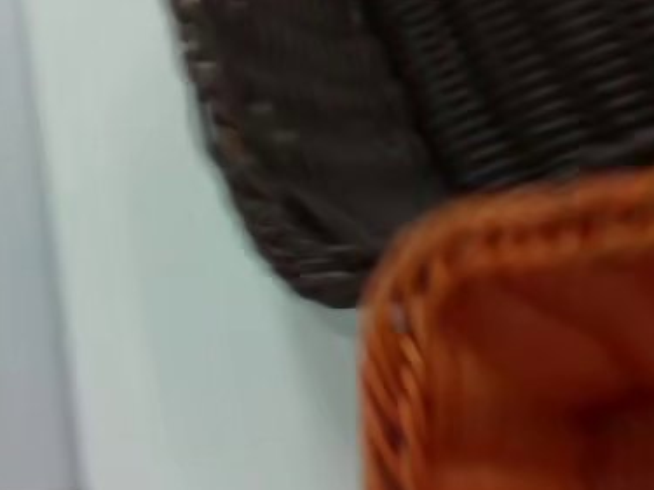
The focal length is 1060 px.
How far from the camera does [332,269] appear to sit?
276 millimetres

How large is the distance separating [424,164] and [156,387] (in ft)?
0.470

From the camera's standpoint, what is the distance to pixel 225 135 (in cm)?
29.8

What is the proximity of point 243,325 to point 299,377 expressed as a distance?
0.032 metres

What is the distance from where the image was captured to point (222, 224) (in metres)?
0.421

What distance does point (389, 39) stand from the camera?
0.389 m

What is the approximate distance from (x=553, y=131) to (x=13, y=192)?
23.1cm

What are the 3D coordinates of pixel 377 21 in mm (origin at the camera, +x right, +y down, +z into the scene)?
(19, -82, 391)

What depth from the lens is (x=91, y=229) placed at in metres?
0.452

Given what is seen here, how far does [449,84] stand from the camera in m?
0.374

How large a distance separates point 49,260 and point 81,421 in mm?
71

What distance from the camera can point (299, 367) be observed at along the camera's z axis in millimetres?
396

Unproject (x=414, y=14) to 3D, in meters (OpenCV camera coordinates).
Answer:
(0.031, -0.083, 0.385)

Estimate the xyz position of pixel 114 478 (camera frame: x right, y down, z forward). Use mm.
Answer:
(-86, 95, 431)

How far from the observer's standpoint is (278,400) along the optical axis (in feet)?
1.309

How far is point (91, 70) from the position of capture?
0.464 meters

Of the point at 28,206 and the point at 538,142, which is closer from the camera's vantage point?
the point at 538,142

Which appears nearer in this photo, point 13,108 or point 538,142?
point 538,142

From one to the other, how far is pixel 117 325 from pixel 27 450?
0.061m

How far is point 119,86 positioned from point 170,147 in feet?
0.136
